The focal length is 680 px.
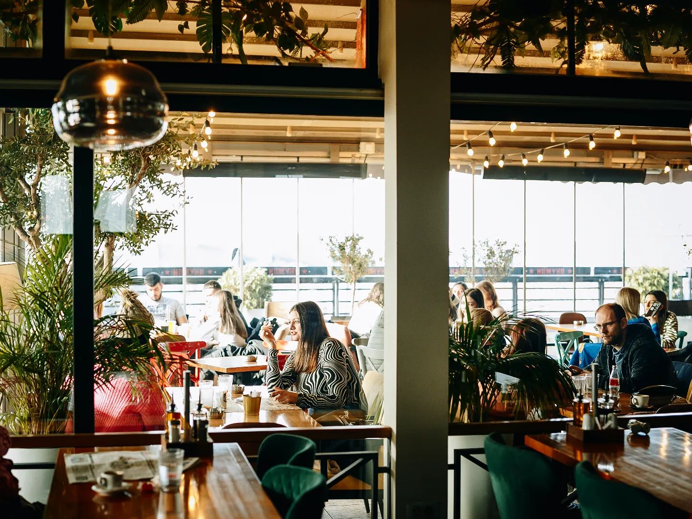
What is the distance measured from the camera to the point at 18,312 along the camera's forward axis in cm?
364

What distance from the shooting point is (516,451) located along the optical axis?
2.80m

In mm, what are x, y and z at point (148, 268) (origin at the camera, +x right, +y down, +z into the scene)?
(-2824, 135, 9706)

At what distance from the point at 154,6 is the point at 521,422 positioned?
9.81 ft

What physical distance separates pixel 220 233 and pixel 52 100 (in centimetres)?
721

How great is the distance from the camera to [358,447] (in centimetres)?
373

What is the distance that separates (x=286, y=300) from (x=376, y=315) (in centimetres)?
519

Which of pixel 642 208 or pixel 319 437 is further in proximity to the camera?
pixel 642 208

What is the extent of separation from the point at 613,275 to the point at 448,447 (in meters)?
9.43

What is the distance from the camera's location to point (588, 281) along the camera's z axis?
12062 mm

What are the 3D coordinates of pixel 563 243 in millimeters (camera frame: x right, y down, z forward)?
(3840, -278, 11976)

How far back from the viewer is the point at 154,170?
17.2 feet

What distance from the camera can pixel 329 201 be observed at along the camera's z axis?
7379 mm

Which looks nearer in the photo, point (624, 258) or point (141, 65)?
point (141, 65)

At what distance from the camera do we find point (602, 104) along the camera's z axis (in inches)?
157

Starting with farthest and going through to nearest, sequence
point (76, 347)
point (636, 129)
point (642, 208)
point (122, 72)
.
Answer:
point (642, 208), point (636, 129), point (76, 347), point (122, 72)

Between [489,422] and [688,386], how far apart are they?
10.4ft

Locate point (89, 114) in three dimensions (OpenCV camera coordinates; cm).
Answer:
(-86, -49, 228)

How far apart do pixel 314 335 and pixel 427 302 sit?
1596mm

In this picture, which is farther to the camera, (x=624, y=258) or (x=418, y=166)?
(x=624, y=258)

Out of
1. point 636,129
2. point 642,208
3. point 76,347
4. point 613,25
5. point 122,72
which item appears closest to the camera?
point 122,72

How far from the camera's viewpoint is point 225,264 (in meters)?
10.6

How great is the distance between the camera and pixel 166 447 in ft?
9.70
